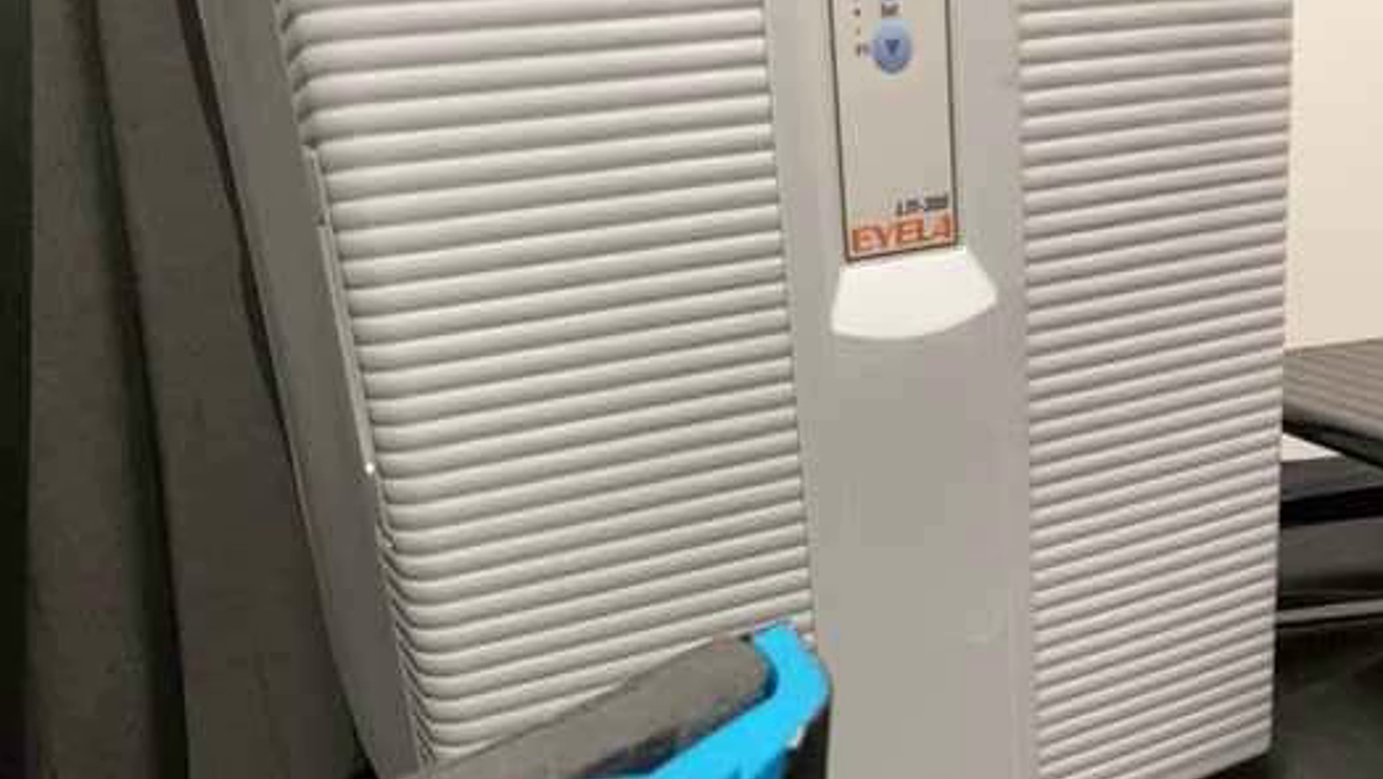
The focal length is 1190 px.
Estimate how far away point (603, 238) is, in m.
0.296
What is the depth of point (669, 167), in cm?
29.7
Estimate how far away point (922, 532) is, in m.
0.344
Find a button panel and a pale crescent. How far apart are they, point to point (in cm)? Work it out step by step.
Button panel: pixel (893, 51), depth ≈ 31.2 cm
Pale crescent: pixel (914, 297), depth ≈ 32.8 cm
Gap in the image plane ≈ 6.2 cm
Depth gap = 32.8 - 31.2 = 1.6 cm
Distance = √(gap in the image plane² + depth gap²) = √(6.2² + 1.6²) = 6.4 cm
